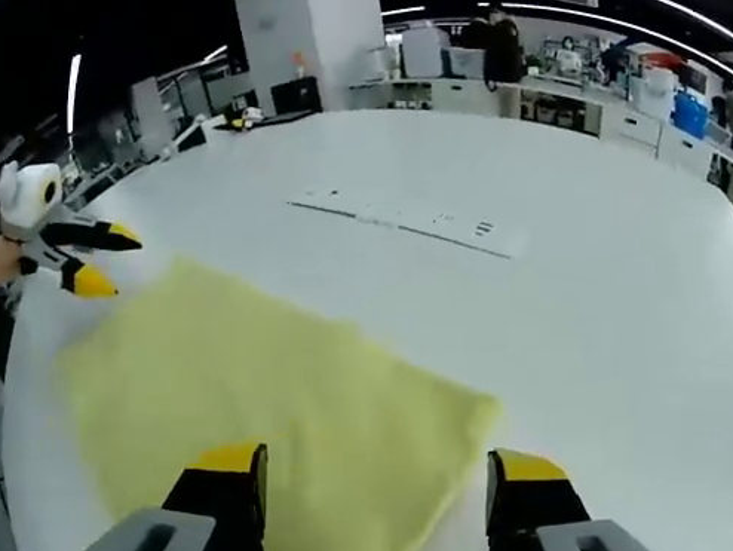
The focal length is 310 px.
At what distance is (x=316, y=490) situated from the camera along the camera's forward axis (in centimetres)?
12.8

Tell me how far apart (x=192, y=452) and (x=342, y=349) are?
123 mm

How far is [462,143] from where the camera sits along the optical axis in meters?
0.514

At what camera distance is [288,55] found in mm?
2386

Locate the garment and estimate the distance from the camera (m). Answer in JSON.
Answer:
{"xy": [272, 400], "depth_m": 0.177}

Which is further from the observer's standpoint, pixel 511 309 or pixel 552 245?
pixel 552 245

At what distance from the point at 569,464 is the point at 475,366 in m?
0.085

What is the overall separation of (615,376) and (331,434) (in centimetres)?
18.2

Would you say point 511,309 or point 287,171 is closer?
point 511,309

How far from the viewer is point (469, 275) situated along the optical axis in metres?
0.246

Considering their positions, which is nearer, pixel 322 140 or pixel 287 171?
pixel 287 171

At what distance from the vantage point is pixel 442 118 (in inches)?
27.66

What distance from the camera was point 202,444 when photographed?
156 millimetres

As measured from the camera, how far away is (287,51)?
236.7 centimetres

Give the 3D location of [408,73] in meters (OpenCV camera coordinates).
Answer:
(0.304, -1.514, 1.980)

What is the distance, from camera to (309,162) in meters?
0.538

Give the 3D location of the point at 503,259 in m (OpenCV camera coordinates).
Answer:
(0.119, -0.016, 0.255)

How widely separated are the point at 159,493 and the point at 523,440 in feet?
0.730
